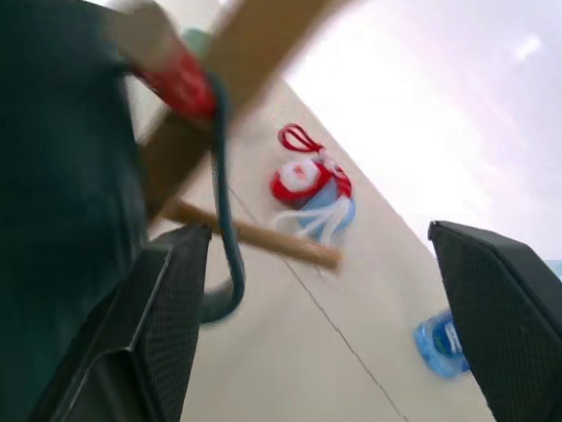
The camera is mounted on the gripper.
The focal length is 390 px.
### Need the farther of point (156,70) and point (327,187) from the camera.
Farther: point (327,187)

### Depth reading at point (467,238)?
I'd say 8.3 cm.

### Find out if point (148,344) is farther than 4 cm from the camera
Yes or no?
yes

### From where this photo was taken, how far away is point (334,176)?
Around 44.6 cm.

### Quick one: depth of point (133,359)?
That's 5.7 cm.

### Quick one: depth of point (169,354)?
6.9 cm.

